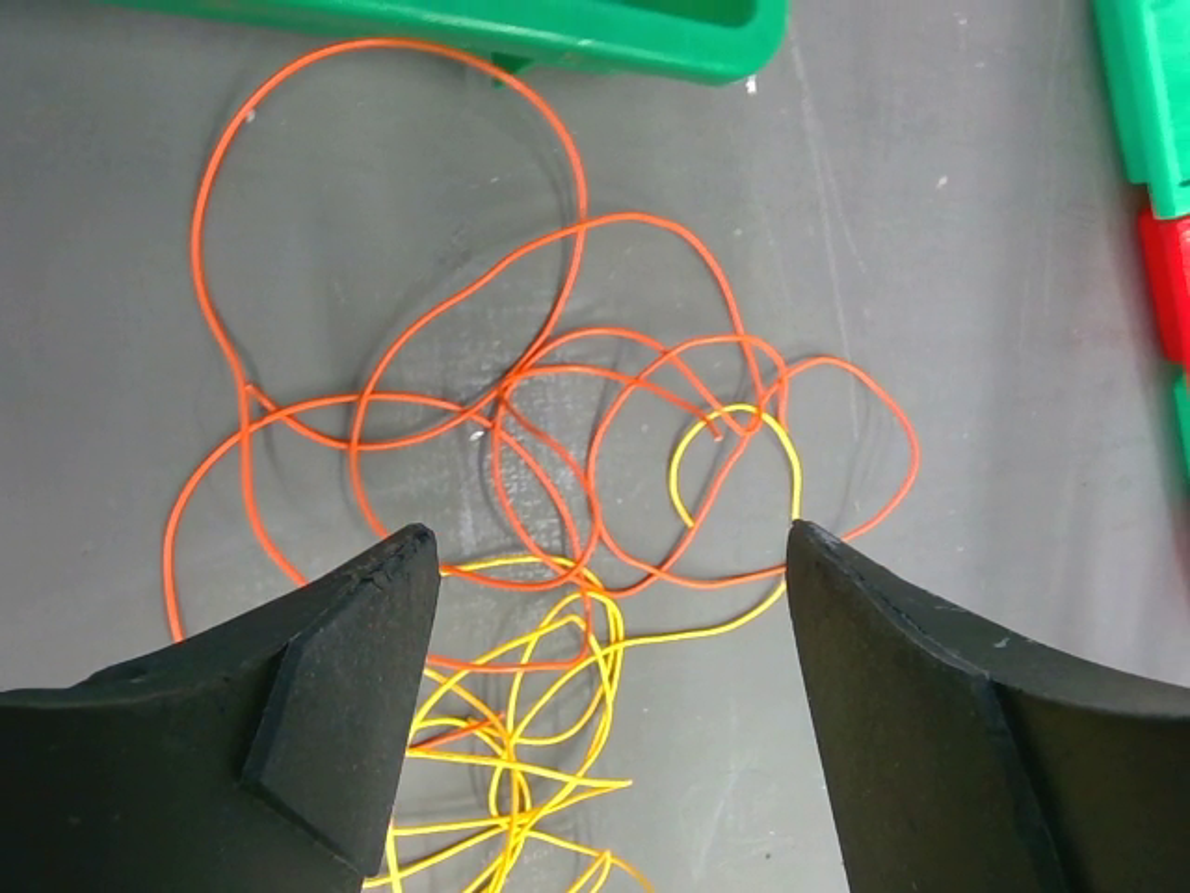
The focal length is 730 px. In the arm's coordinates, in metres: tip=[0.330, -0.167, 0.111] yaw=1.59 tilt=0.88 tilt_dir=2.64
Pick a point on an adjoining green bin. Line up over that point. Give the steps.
Adjoining green bin: at (716, 41)
Spot straight below the gripper: (458, 473)
Error right in the image ≈ 0.047 m
Error up in the image ≈ 0.115 m
Image right, in the arm's axes = (cos(yaw), sin(yaw)) = (cos(1.59), sin(1.59)) = (-0.019, 1.000)
Image up, in the arm's axes = (-sin(yaw), cos(yaw)) = (-1.000, -0.019)
Move = error right · image right + error up · image up = 0.047 · (-0.019, 1.000) + 0.115 · (-1.000, -0.019) = (-0.116, 0.045) m
New position = tip + move = (0.330, -0.167) + (-0.116, 0.045) = (0.214, -0.122) m
Length of the move = √((-0.116)² + 0.045²) = 0.124 m
Lined up to begin with (within 0.02 m)? 0.124 ≥ 0.02, so no
